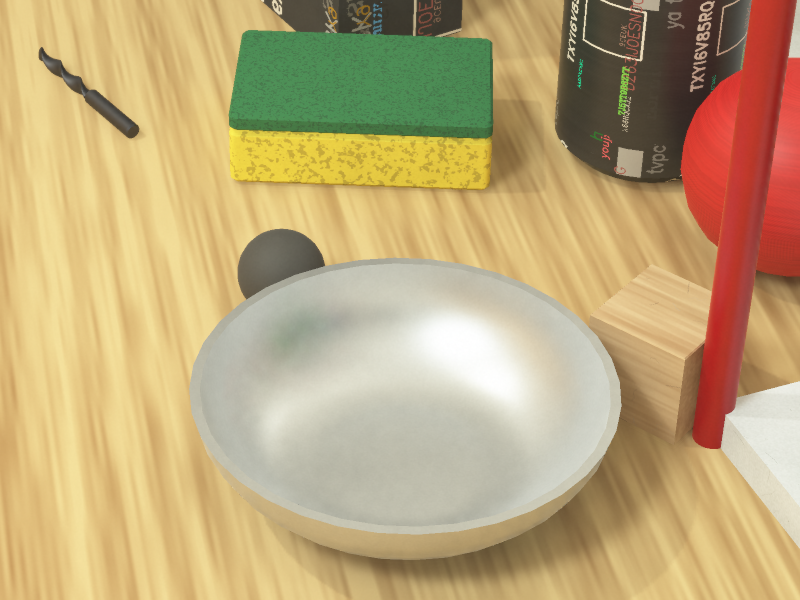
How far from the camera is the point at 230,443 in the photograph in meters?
0.625

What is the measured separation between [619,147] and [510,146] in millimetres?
46

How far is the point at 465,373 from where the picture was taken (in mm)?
666

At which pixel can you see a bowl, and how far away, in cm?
[405,406], 65.9 cm

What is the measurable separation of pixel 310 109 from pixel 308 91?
0.011 meters

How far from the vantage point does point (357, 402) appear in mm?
660

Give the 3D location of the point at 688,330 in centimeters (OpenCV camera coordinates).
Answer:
(8.4, 0.9, 64.4)

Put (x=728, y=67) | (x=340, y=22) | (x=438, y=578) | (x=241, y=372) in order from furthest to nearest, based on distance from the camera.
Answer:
(x=340, y=22)
(x=728, y=67)
(x=241, y=372)
(x=438, y=578)

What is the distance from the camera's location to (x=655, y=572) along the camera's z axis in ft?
2.006

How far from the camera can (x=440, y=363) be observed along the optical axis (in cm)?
66.9

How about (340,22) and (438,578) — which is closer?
(438,578)

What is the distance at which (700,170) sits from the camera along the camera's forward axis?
0.698 m

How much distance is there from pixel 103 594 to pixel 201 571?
2.8cm

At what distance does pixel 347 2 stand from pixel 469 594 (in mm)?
278

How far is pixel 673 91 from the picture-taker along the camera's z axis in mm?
735

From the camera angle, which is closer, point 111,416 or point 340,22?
point 111,416

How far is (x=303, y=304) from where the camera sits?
2.176ft

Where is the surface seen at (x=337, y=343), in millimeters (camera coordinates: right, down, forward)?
(-19, 13, 668)
